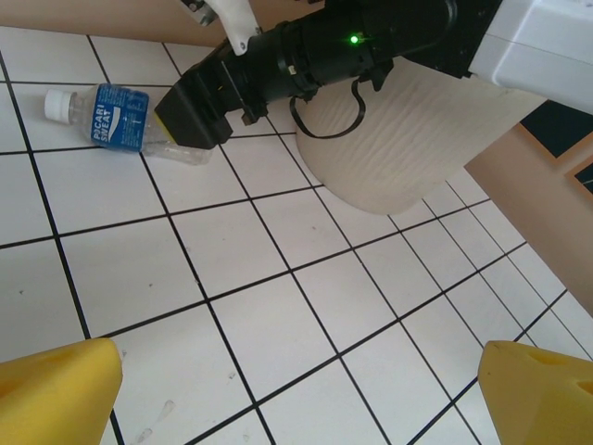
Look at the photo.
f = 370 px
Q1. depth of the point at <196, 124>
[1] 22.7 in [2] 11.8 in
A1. [2]

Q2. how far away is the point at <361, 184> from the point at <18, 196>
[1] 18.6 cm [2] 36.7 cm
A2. [2]

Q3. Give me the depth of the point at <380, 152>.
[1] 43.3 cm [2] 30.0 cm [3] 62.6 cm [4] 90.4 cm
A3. [1]

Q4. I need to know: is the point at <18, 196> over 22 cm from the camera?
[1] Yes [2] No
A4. [1]

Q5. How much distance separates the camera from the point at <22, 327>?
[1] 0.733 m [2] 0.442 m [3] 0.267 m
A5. [3]

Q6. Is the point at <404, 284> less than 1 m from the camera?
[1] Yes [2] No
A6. [1]

